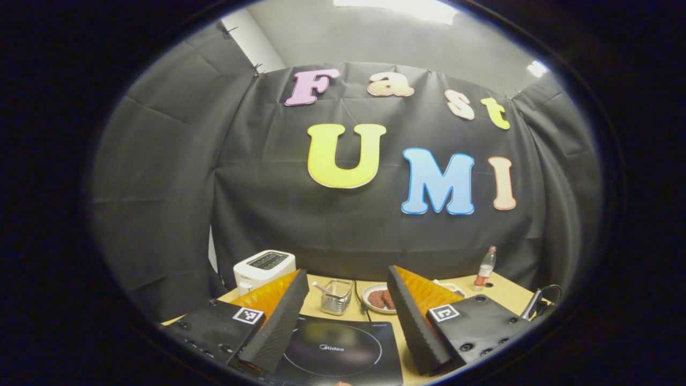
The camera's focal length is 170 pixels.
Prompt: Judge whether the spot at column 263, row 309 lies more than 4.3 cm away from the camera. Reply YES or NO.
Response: YES

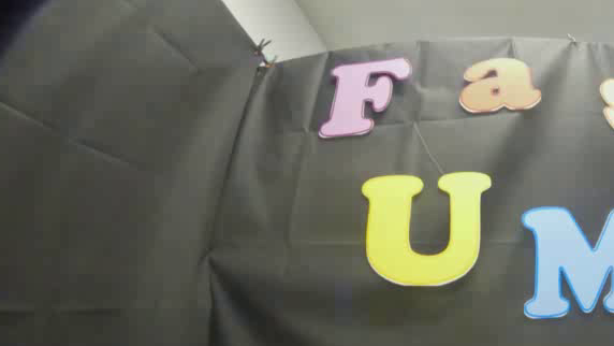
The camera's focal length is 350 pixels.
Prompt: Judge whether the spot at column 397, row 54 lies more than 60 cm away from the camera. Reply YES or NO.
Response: YES

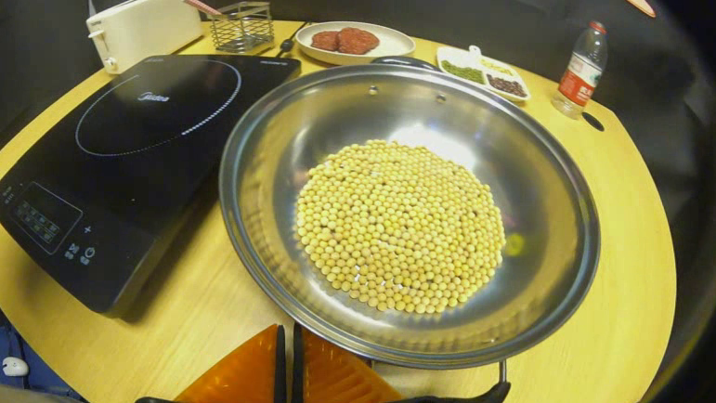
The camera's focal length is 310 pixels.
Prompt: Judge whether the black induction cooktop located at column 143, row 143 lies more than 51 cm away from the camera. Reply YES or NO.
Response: NO

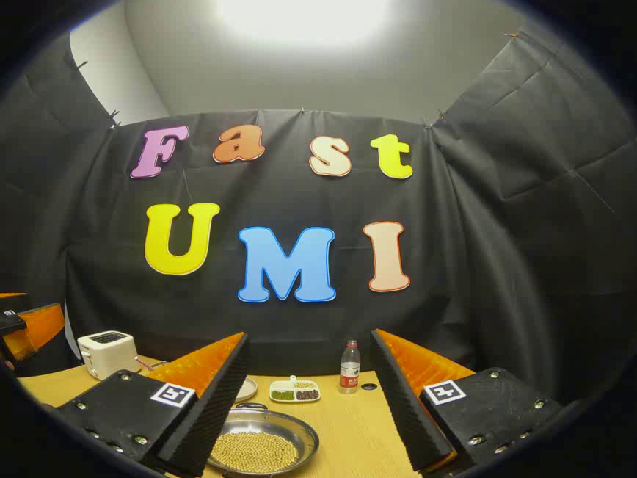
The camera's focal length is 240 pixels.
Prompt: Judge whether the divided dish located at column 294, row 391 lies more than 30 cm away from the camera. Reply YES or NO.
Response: YES

